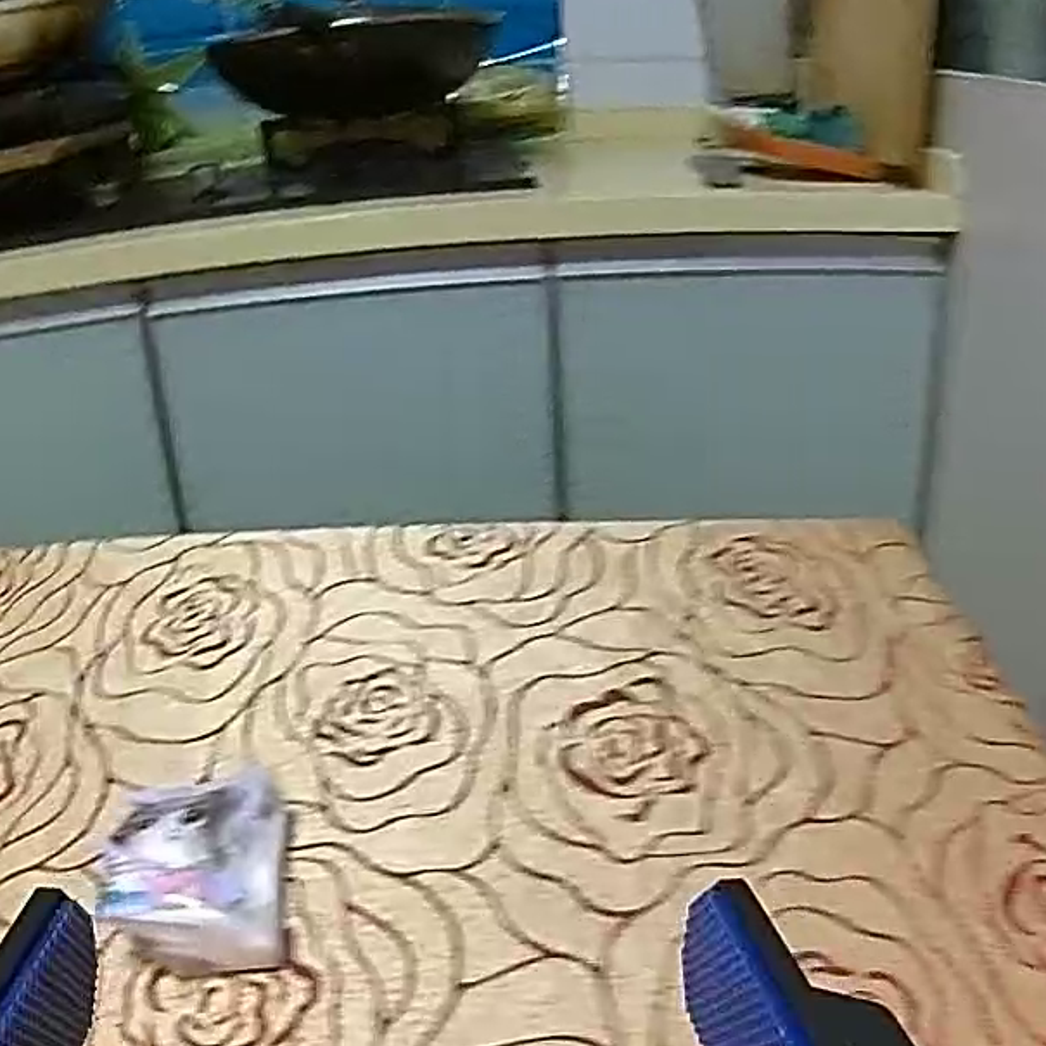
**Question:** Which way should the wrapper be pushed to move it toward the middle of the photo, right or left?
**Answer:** right

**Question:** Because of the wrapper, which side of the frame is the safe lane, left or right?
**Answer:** right

